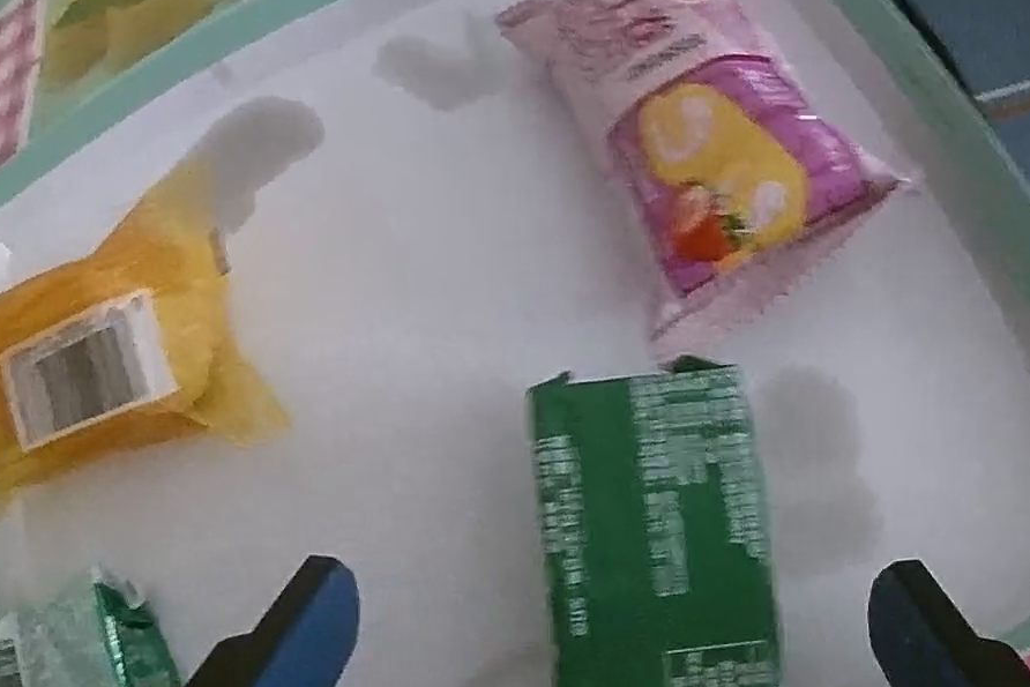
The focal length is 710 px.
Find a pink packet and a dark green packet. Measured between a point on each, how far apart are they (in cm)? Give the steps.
Pink packet: at (745, 189), depth ≈ 13.7 cm
Dark green packet: at (649, 471), depth ≈ 12.8 cm
Gap in the image plane ≈ 5.8 cm
Depth gap = 13.7 - 12.8 = 0.9 cm
Straight-line distance = √(gap in the image plane² + depth gap²) = √(5.8² + 0.9²) = 5.9 cm
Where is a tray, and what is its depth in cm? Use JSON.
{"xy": [943, 393], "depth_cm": 15.5}
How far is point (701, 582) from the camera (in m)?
0.122
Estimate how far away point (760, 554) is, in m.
0.123
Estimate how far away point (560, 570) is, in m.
0.126
